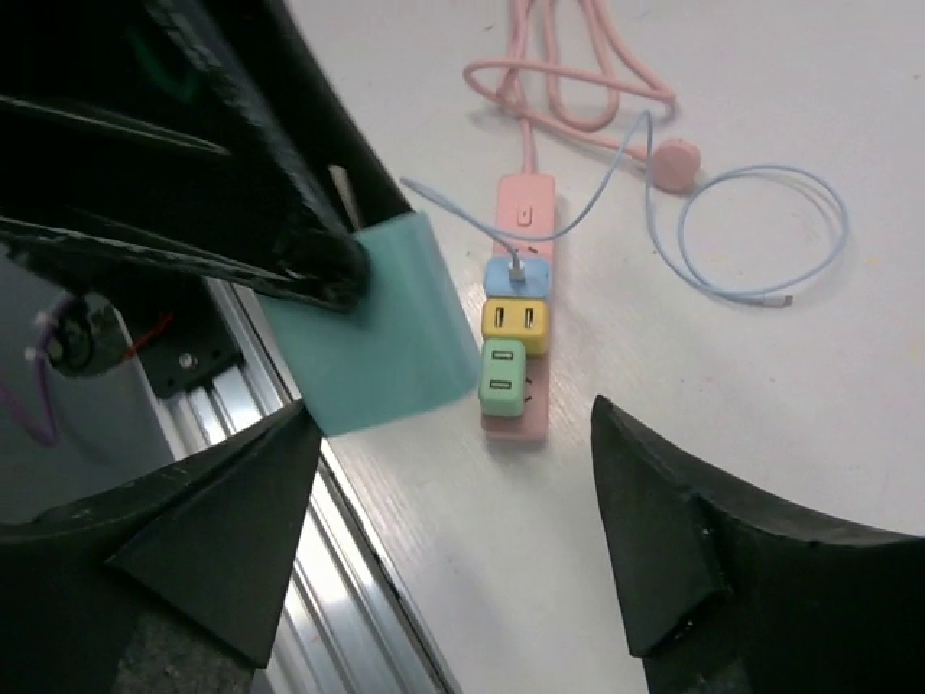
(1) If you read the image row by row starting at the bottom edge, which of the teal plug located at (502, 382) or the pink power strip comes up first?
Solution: the teal plug
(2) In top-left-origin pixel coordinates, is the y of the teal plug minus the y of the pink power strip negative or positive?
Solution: positive
